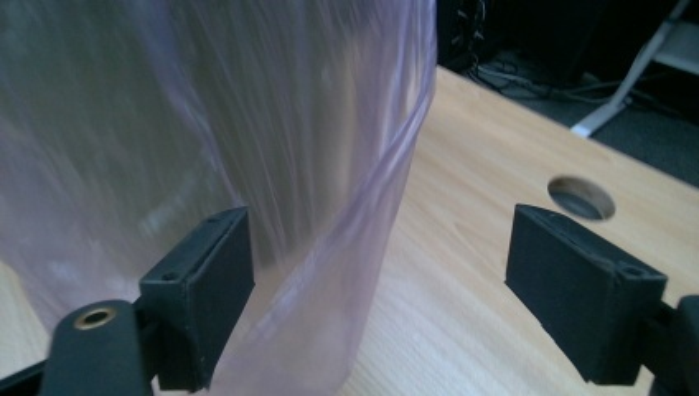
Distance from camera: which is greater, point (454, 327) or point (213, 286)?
point (454, 327)
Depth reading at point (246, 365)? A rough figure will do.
7 inches
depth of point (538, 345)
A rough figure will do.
8 inches
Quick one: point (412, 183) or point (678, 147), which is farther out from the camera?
point (678, 147)
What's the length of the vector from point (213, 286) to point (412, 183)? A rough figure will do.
9 inches
